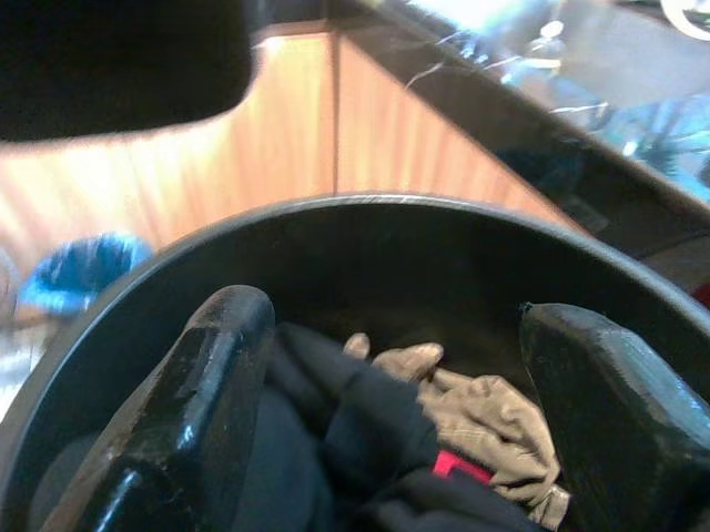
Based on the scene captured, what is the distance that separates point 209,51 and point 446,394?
0.963 ft

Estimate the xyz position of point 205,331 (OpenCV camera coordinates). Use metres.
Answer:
(-0.025, 0.011, 0.076)

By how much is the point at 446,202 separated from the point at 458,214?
1.1cm

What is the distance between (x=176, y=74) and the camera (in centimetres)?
6.9

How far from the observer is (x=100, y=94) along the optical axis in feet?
0.22

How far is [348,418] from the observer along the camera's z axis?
24.3 centimetres

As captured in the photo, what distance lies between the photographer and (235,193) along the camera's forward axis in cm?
103.2

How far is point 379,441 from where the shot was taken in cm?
23.7

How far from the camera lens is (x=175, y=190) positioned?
3.191ft

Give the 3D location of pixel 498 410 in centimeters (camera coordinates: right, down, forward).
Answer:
(9.4, 9.7, 30.0)

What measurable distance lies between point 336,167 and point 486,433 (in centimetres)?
89.3

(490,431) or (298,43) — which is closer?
(490,431)

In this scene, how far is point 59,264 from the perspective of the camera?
944 mm

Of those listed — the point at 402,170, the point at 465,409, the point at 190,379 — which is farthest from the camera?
the point at 402,170

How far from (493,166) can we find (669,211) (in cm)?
26.1

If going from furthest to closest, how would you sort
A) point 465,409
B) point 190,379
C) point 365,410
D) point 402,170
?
1. point 402,170
2. point 465,409
3. point 365,410
4. point 190,379

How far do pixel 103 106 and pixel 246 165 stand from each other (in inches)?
38.52

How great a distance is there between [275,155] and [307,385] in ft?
2.75

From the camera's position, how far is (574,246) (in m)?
0.25

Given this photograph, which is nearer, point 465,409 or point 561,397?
point 561,397

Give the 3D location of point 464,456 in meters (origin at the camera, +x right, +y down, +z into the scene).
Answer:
(0.067, 0.121, 0.285)

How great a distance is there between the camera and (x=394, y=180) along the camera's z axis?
0.90 metres
